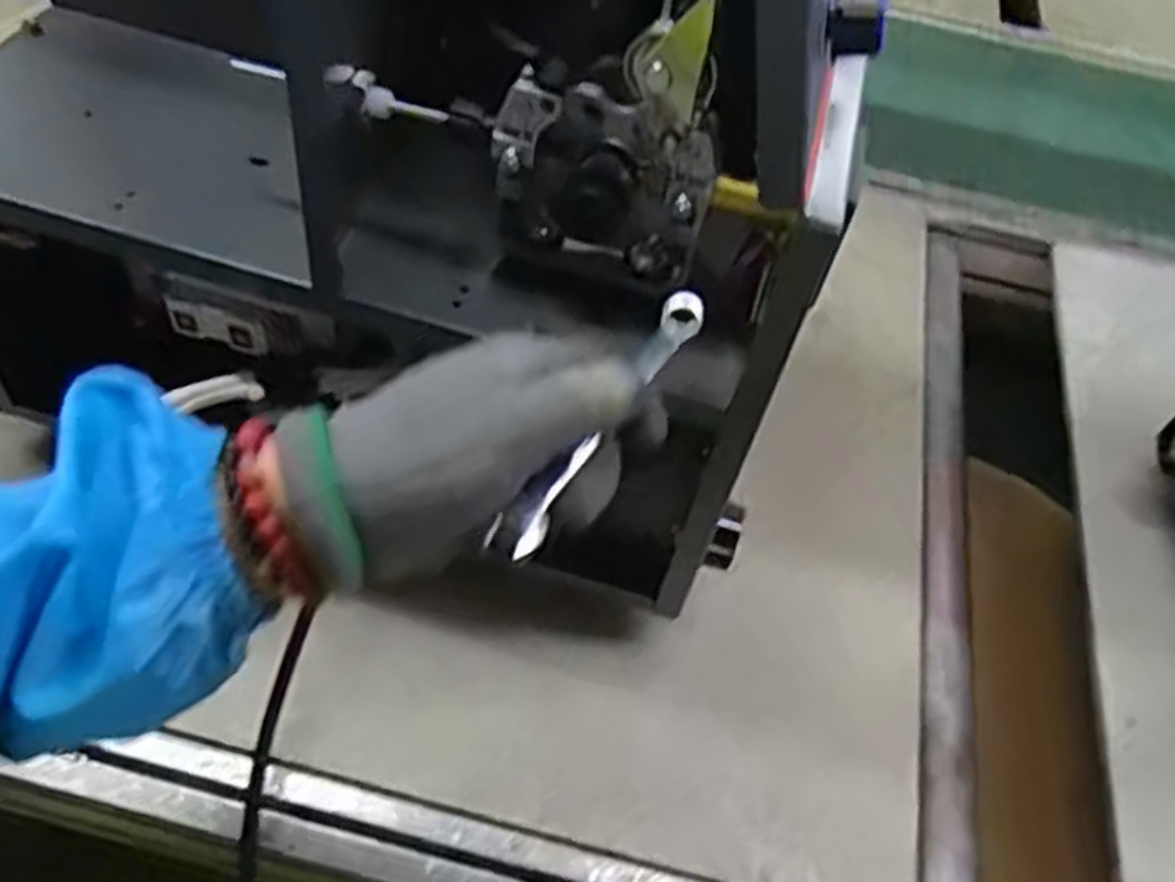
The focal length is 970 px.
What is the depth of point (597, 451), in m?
0.348
